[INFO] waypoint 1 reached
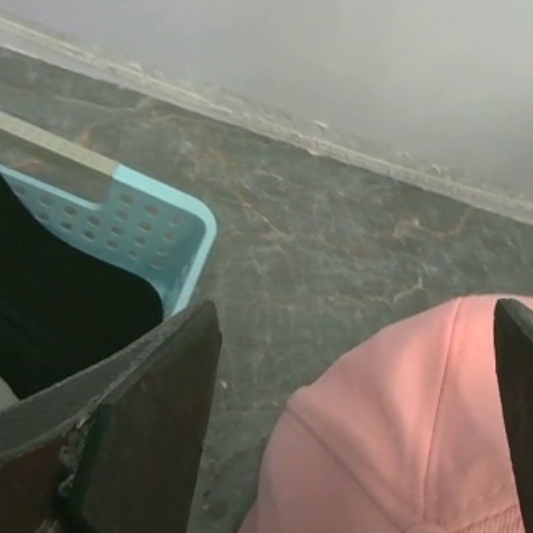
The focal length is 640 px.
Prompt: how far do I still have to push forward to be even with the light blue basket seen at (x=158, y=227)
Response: About 16.5 cm

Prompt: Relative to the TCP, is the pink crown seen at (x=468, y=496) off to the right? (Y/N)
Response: Y

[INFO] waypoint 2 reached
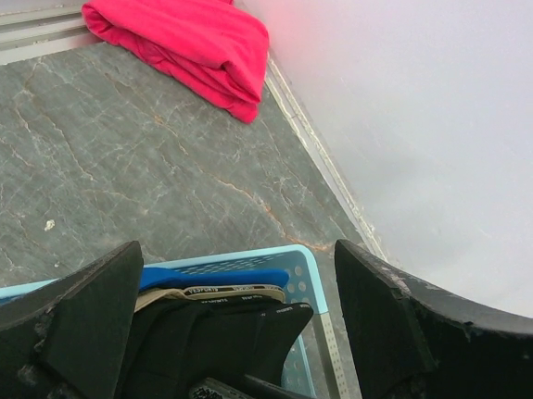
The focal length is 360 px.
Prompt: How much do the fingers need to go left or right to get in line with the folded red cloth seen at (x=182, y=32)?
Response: Left: 5.9 cm

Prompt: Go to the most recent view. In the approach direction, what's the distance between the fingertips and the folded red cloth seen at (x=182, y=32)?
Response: About 30.5 cm

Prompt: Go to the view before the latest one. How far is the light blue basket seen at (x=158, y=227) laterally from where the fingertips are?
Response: Left: 11.8 cm

